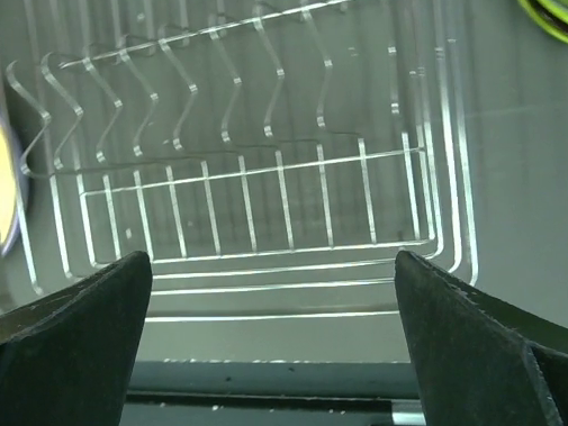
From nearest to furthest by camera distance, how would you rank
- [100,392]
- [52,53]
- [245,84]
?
[100,392]
[245,84]
[52,53]

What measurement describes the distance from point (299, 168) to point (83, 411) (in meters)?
0.27

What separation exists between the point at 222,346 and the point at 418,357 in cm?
28.4

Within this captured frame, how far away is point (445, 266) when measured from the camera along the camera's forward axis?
1.064ft

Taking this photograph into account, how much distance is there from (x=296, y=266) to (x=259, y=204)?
0.192ft

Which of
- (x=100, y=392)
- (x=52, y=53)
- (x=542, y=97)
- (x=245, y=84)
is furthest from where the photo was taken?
(x=52, y=53)

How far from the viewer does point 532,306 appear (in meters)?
0.31

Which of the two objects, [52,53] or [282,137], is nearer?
[282,137]

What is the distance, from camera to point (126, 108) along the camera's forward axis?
1.242 feet

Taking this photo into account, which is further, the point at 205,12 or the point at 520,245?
the point at 205,12

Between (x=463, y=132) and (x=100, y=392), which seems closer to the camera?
(x=100, y=392)

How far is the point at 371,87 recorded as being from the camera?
0.32 metres

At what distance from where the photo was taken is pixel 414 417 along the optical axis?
343 mm

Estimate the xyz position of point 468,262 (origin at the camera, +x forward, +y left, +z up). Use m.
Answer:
(0.319, -0.134, -0.036)

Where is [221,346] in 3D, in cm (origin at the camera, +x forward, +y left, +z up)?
(38.4, 5.4, -11.6)

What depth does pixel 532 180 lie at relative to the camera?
0.30 m

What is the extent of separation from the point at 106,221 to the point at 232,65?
18.0 centimetres

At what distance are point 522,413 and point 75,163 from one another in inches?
16.01

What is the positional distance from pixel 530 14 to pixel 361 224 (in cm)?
17.9

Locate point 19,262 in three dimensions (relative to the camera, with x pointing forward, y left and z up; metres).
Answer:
(0.431, 0.260, -0.049)

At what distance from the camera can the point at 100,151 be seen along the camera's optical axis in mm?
386

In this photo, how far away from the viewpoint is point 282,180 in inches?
13.71

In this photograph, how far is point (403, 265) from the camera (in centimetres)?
14.0
